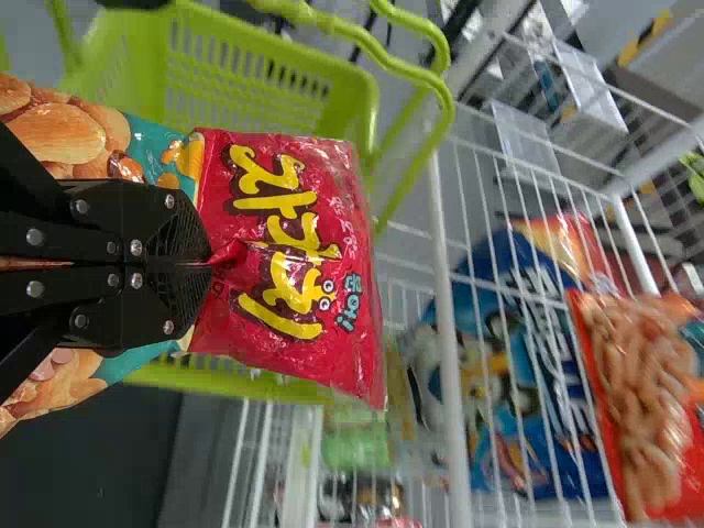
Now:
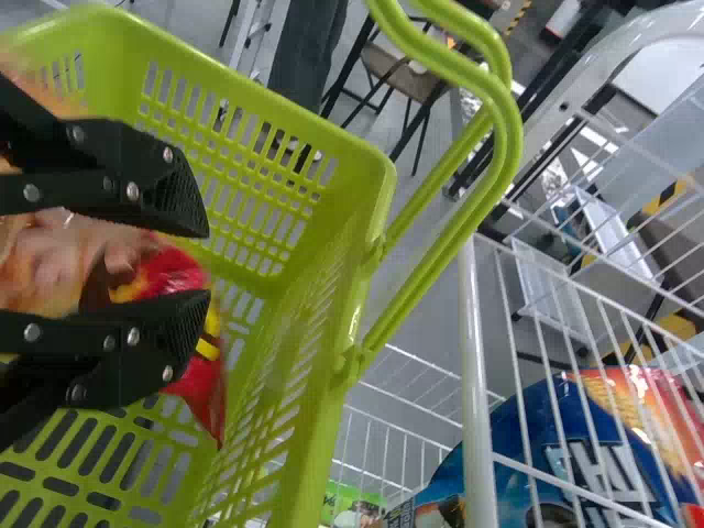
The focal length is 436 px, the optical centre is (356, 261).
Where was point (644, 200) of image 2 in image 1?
[622, 43]
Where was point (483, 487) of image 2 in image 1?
[444, 290]
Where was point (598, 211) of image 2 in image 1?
[577, 64]
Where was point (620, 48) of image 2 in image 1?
out of view
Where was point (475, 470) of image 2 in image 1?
[440, 282]
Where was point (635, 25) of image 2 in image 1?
out of view
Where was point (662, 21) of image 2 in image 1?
out of view
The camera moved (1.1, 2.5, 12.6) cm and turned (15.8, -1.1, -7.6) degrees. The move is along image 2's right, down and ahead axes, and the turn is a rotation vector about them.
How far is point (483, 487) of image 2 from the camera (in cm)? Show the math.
Match in image 1: (444, 290)
Lens distortion: small
Corrected for the turn = (444, 290) rotated by (-15.8, 1.1, 7.6) degrees = (445, 429)
Parallax in y = 429 - 487 = -58 px
Pixels from centre = 429 - 261 = 168 px
Depth = (focal length * move down - pixels from centre * move ahead) / parallax = (436 * 2.5 - 168 * 12.6) / (-58) = (1090 - 2116.8) / (-58) = -1026.8 / (-58) = 17.7 cm
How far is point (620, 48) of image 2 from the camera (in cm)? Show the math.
Match in image 1: out of view, so can't triangulate
Estimated depth ≈ 23.1 cm
